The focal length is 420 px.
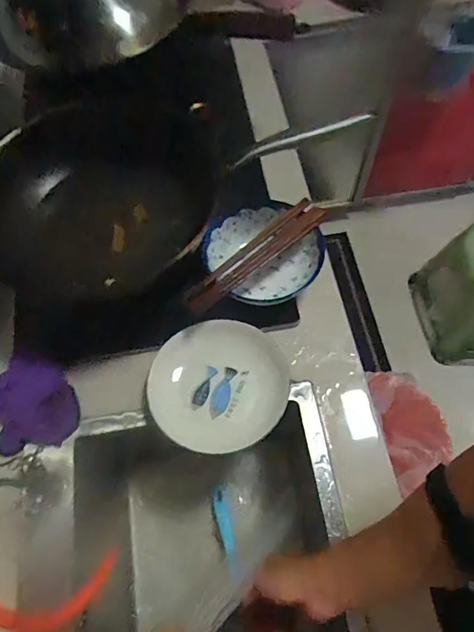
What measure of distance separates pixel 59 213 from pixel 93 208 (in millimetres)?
44

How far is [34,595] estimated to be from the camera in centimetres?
50.9

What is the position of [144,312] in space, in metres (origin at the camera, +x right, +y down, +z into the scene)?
(-0.130, -0.003, 0.600)

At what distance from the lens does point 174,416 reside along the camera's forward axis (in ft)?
1.792

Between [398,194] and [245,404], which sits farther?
[398,194]

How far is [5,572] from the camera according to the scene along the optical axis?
1.654ft

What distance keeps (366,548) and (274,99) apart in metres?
0.791

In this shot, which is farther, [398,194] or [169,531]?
[398,194]

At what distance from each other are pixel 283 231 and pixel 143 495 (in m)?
0.493

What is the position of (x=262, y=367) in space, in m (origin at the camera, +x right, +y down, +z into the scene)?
(0.036, 0.074, 0.586)

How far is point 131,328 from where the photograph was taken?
2.008 ft

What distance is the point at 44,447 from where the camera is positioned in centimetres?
57.1

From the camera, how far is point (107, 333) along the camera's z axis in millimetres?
610

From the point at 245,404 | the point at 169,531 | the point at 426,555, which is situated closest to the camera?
the point at 426,555

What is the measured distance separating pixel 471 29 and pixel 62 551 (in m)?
1.448

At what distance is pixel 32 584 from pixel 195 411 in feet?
0.984

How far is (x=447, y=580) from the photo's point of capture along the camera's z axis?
0.348m

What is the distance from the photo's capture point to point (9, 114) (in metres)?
0.794

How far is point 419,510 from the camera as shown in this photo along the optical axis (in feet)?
1.245

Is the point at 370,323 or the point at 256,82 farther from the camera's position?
the point at 370,323

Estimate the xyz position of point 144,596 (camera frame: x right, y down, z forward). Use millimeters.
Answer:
(-146, 444, 630)

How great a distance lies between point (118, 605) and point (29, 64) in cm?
87.7

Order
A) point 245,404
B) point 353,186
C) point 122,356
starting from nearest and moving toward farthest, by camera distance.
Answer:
1. point 245,404
2. point 122,356
3. point 353,186
